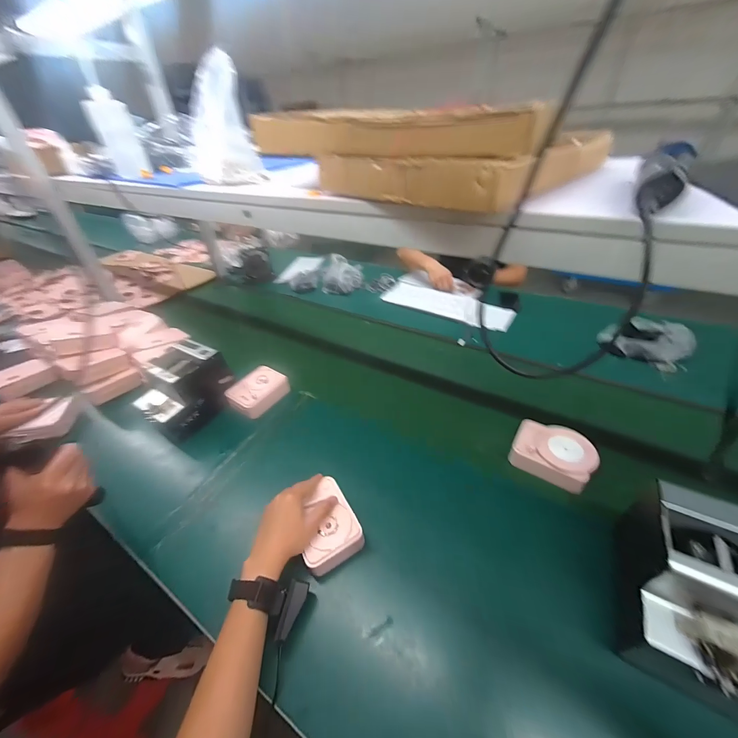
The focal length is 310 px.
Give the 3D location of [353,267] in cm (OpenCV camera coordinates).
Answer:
(-6.4, -40.8, 125.7)

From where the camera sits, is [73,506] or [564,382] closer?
[73,506]

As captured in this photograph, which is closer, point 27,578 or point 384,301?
point 27,578

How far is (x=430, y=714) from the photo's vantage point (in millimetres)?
571

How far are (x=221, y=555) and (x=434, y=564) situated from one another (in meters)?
0.433

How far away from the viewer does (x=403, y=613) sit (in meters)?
0.661

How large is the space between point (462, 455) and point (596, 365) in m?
0.513

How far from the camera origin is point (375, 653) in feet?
2.087

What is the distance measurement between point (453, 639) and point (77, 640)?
2.529ft

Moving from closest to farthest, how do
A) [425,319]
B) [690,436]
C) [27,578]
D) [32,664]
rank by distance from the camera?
[27,578] < [690,436] < [32,664] < [425,319]

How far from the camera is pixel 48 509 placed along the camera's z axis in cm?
43.8

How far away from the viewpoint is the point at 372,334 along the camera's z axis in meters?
1.127

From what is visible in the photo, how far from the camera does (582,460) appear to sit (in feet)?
1.828

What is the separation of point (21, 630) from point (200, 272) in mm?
1328

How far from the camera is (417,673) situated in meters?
0.608

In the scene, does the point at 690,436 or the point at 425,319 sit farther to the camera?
the point at 425,319

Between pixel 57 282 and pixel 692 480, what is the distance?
2160 millimetres

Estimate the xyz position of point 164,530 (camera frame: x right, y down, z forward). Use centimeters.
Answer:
(-36.1, 28.4, 55.4)

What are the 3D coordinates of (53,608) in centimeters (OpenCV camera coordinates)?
(-63.2, 47.8, 62.7)

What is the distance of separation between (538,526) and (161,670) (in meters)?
0.924

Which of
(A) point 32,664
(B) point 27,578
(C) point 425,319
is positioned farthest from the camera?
(C) point 425,319

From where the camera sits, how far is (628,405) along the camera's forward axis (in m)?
0.617

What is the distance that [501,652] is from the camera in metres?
0.561
